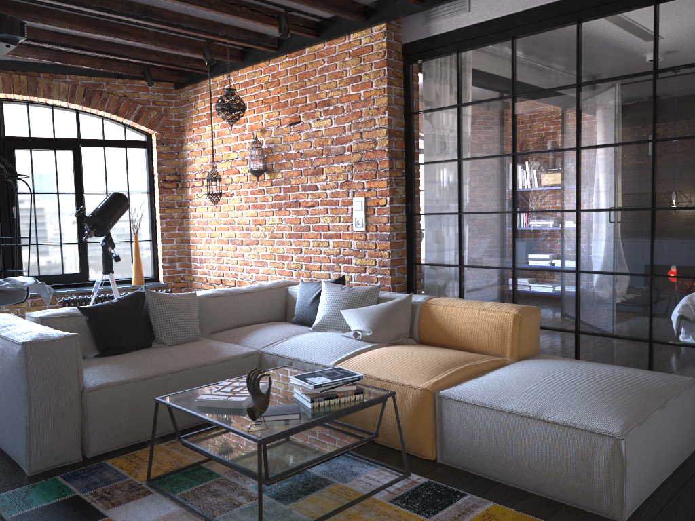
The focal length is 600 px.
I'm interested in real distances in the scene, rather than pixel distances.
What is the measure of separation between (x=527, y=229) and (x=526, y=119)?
0.71 meters

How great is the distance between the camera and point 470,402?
273 centimetres

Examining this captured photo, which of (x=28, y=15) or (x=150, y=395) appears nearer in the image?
(x=150, y=395)

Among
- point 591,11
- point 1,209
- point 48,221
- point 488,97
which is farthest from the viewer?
point 48,221

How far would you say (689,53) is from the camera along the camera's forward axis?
3.18 m

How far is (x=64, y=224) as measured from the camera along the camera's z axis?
4021 cm

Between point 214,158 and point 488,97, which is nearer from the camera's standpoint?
point 488,97

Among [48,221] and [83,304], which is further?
[48,221]

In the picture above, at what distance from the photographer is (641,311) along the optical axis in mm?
3448

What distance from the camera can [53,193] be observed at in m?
6.16

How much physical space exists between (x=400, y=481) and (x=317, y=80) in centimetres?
334

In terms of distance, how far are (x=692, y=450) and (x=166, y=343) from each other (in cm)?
298

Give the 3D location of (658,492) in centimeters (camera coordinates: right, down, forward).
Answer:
(131, 96, 254)

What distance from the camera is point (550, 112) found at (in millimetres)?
3738

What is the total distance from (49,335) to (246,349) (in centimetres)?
120

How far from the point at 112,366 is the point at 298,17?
115 inches

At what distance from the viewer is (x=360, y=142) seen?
15.1 feet

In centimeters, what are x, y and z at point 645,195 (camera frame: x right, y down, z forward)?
(168, -39, 338)

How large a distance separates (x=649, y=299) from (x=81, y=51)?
467 cm

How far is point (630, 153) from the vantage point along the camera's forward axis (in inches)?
135

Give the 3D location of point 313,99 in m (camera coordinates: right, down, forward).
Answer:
(-0.28, -1.35, 4.93)

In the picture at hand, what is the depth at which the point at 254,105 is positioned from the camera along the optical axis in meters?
5.48

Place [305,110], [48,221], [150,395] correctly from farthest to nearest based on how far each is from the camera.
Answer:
[48,221] > [305,110] > [150,395]
